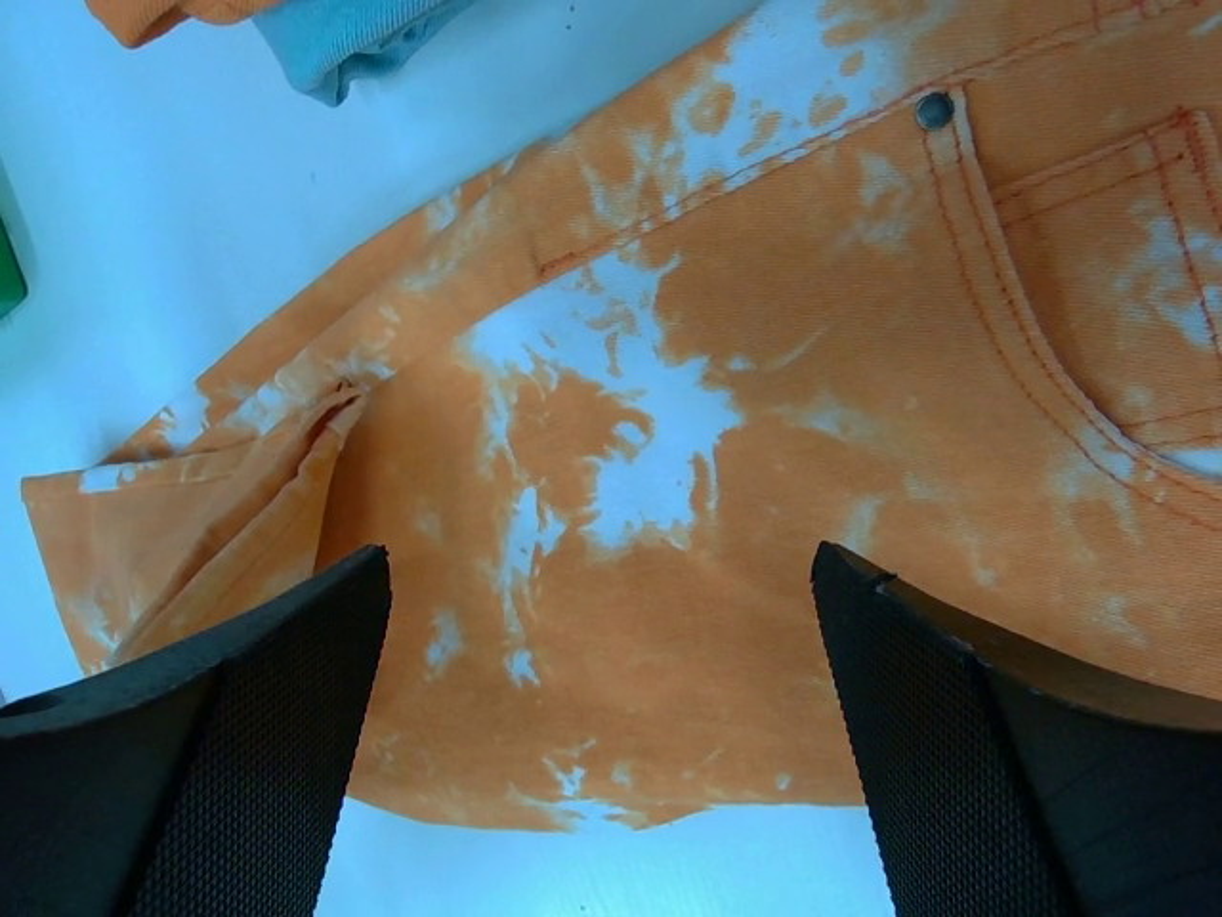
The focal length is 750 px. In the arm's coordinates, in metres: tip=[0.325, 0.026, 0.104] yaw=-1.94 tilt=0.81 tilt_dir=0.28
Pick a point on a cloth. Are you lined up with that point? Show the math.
Cloth: at (764, 497)
Spot straight below the gripper: (745, 476)
Error right in the image ≈ 0.006 m
Error up in the image ≈ -0.006 m
Image right, in the arm's axes = (cos(yaw), sin(yaw)) = (cos(-1.94), sin(-1.94)) = (-0.361, -0.933)
Image up, in the arm's axes = (-sin(yaw), cos(yaw)) = (0.933, -0.361)
Move = error right × image right + error up × image up = 0.006 × (-0.361, -0.933) + (-0.006) × (0.933, -0.361) = (-0.008, -0.003) m
New position = tip + move = (0.325, 0.026) + (-0.008, -0.003) = (0.317, 0.023) m
Length of the move = √((-0.008)² + (-0.003)²) = 0.009 m
Lined up (within 0.02 m)? 0.009 < 0.02, so yes
